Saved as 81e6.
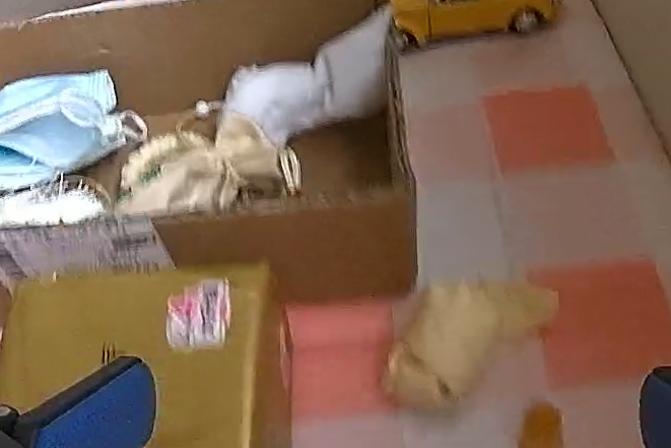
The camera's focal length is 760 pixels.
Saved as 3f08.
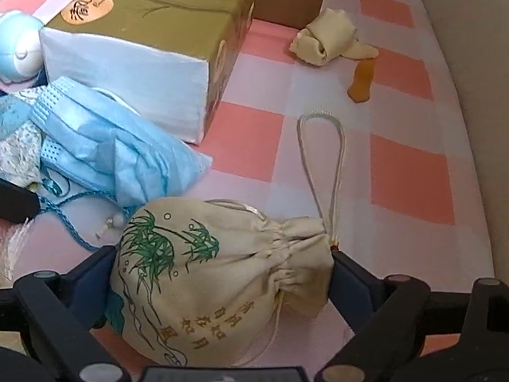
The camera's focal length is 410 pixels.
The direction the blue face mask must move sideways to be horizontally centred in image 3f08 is right.
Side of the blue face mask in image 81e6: left.
